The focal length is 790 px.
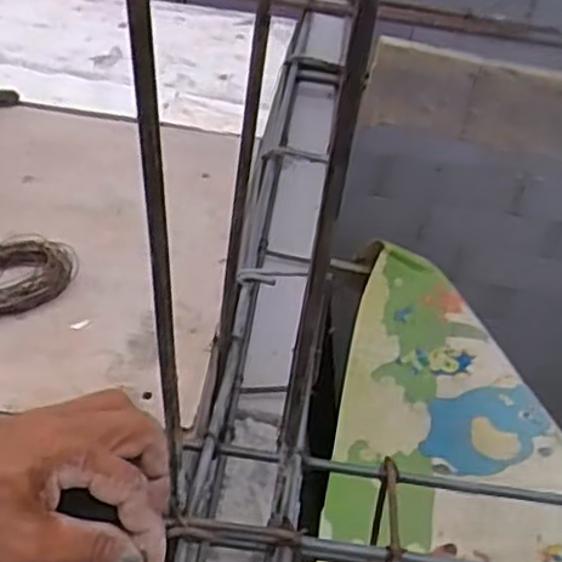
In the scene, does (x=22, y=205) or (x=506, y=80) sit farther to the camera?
(x=506, y=80)

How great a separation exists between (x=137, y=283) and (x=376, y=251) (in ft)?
7.440

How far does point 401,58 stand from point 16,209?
0.510 metres

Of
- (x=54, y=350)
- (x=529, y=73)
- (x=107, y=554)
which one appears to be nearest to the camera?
(x=107, y=554)

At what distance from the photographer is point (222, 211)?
648 millimetres

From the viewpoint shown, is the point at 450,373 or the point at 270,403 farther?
the point at 450,373

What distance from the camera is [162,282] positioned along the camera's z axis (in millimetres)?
326

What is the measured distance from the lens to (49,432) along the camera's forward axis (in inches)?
15.67

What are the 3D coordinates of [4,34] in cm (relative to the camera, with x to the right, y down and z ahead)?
(-29.7, -26.5, 85.2)

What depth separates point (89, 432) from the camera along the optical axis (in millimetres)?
407

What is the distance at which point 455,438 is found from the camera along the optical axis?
235.0cm

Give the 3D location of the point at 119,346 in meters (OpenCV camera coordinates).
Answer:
(-0.108, 0.044, 0.529)

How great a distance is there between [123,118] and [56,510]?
44.3 centimetres

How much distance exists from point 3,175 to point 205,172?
169mm

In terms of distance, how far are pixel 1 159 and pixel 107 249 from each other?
0.152m

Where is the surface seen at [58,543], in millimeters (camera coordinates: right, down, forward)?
(-107, 126, 382)

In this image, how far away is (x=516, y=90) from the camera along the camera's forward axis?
953 millimetres

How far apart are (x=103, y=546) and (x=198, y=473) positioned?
0.079m

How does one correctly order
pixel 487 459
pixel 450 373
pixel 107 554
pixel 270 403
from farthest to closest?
pixel 450 373, pixel 487 459, pixel 270 403, pixel 107 554

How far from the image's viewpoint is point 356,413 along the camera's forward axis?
8.171 ft

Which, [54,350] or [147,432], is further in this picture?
[54,350]

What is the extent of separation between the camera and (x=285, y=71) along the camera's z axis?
2.746 feet

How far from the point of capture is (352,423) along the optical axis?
97.66 inches
